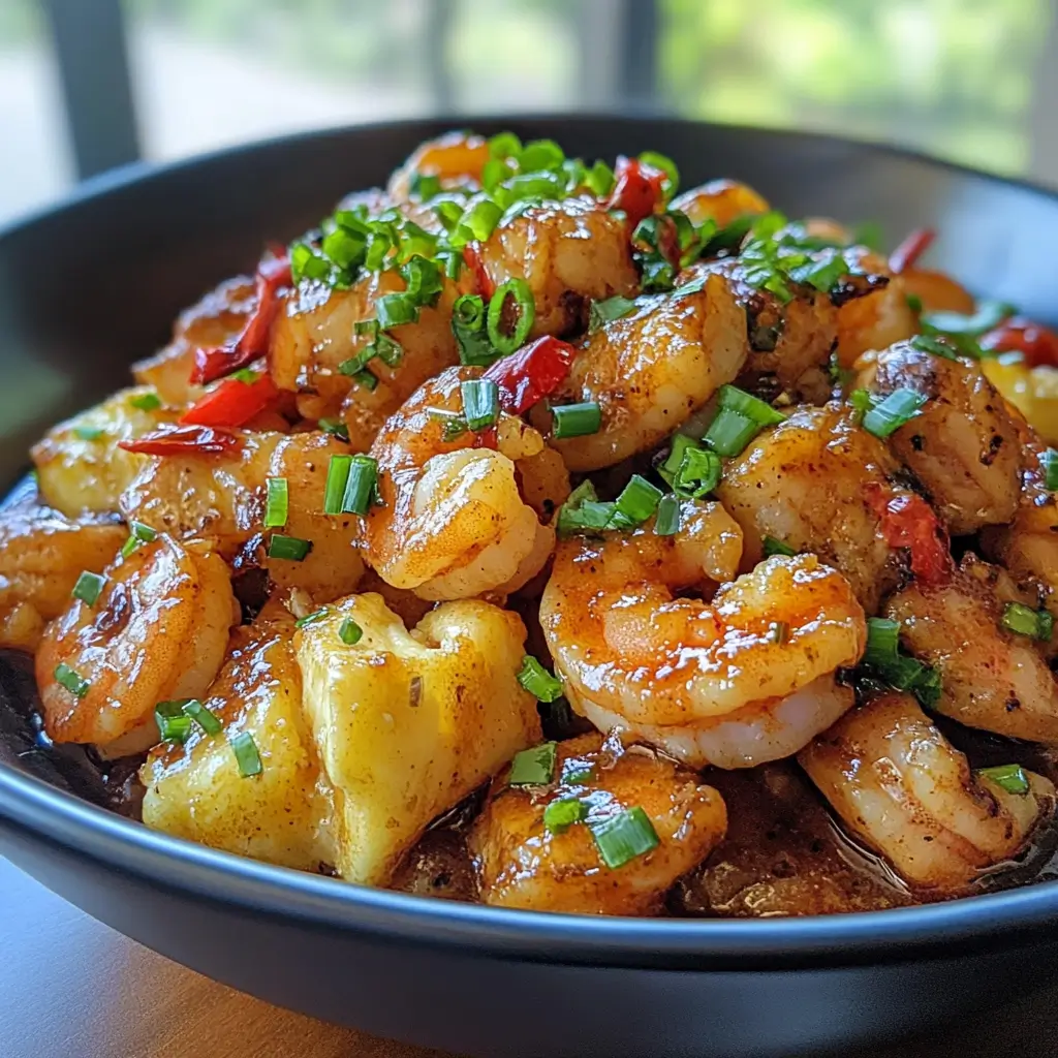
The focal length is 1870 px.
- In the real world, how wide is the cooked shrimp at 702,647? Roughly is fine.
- Around 5cm.
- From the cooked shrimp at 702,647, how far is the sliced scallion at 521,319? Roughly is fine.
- Around 7cm.
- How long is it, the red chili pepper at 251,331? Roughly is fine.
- Around 3cm.
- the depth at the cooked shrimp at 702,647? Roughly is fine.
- Around 29cm.
